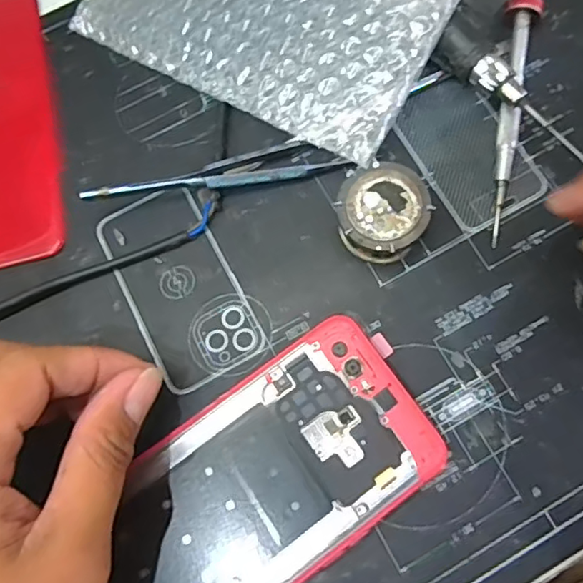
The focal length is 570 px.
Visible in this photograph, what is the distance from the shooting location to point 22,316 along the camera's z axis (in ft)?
0.862

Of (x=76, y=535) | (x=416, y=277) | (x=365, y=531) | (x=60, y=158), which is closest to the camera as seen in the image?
(x=76, y=535)

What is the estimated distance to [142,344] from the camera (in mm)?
255

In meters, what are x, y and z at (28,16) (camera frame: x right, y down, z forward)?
(-0.138, -0.145, 0.297)

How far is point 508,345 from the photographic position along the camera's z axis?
0.240m

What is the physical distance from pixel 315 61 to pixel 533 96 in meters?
0.108

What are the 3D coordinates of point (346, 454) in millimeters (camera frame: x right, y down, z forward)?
(22, 64, 230)

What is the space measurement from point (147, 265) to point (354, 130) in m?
0.111

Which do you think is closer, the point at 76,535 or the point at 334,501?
the point at 76,535

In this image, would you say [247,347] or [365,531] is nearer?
[365,531]

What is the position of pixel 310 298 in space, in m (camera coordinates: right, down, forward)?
(0.009, 0.003, 0.253)

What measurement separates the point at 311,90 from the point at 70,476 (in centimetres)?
17.5

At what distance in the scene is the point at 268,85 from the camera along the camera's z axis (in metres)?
0.252

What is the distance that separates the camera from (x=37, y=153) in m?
0.280

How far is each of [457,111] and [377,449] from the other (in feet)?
0.522

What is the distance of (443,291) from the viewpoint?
0.814 feet

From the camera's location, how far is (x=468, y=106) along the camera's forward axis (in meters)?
0.265

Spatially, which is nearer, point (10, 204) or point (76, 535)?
point (76, 535)

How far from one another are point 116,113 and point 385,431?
197 mm

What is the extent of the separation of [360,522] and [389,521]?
0.013 metres

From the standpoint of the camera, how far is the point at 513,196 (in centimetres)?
25.3

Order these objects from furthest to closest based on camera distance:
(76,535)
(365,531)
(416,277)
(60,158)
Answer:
(60,158) > (416,277) > (365,531) > (76,535)

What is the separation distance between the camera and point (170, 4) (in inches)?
10.59
